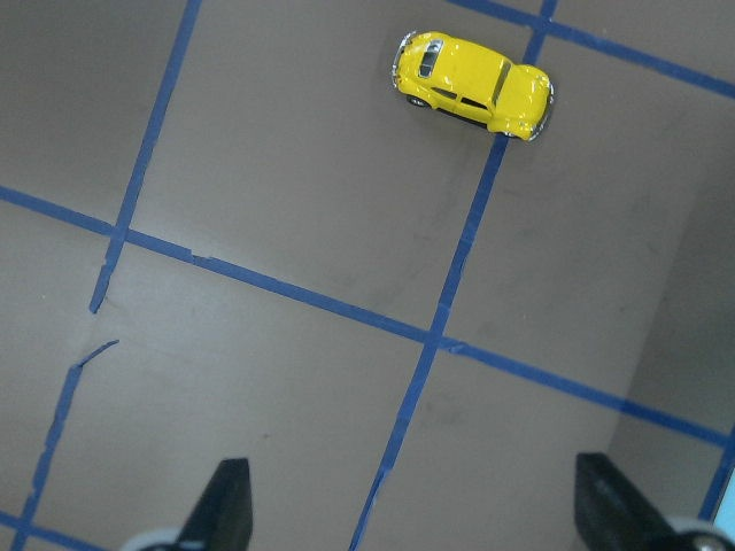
Is the yellow beetle car near <453, 75> at a distance of less than 200 mm from the tips of the gripper fingers? True or false?

False.

